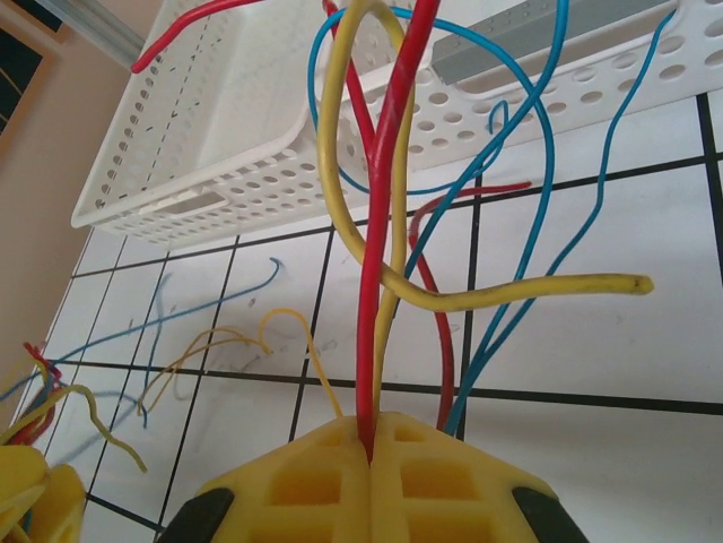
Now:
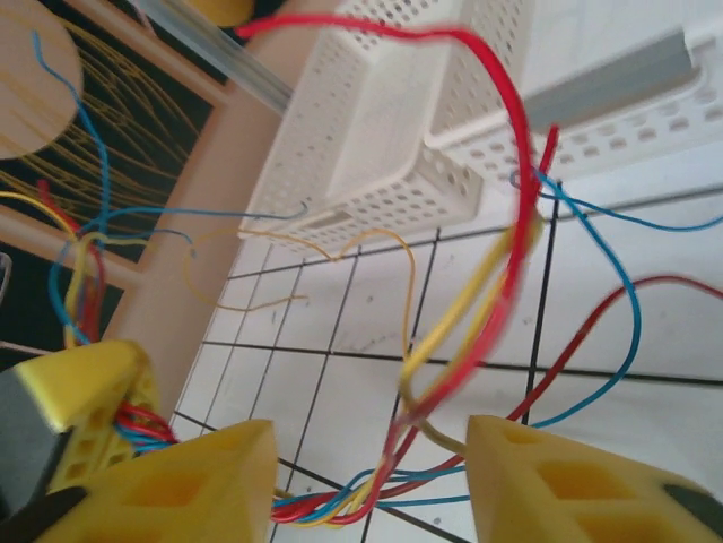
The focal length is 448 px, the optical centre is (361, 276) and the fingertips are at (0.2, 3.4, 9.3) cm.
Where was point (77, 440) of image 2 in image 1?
out of view
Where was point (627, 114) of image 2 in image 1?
[573, 64]
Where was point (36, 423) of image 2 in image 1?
out of view
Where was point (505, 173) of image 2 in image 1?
[417, 142]
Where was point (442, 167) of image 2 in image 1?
[340, 134]
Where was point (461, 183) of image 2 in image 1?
[362, 156]
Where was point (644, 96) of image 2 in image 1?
[598, 40]
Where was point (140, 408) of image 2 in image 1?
out of view
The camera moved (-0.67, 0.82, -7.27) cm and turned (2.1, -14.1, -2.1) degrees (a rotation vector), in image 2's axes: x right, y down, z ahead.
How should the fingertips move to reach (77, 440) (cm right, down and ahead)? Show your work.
Same point in image 1: out of view, so can't triangulate
Depth by eye ≈ 17.0 cm
Right of the camera = (x − centre x) × depth ÷ focal length = (77 − 361) × 17.0 ÷ 448 = -10.8 cm
Down from the camera = (y − centre y) × depth ÷ focal length = (440 − 276) × 17.0 ÷ 448 = 6.2 cm
Offset = (right, down, depth) − fingertips = (-10.8, 6.2, 17.0) − (0.2, 3.4, 9.3) = (-11.0, 2.8, 7.7) cm
Between the fingers? no
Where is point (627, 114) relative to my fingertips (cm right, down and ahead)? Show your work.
Same point in image 1: (573, 64)
Lens distortion: small
Without the rotation = (573, 64) rotated by (-2.1, 14.1, 2.1) degrees = (733, 61)
Disparity in x = 733 − 627 = 106 px
Pixels from centre = 733 − 361 = 372 px
Depth = (focal length × move right − pixels from centre × move ahead) ÷ disparity = (448 × (-0.67) − 372 × (-7.27)) ÷ 106 = (-300.16 − (-2704.44)) ÷ 106 = 2404.28 ÷ 106 = 22.7 cm
Right of the camera ≈ 13.7 cm
Down from the camera ≈ -8.2 cm
Offset = (right, down, depth) − fingertips = (13.7, -8.2, 22.7) − (0.2, 3.4, 9.3) = (13.5, -11.6, 13.4) cm
Between the fingers? no
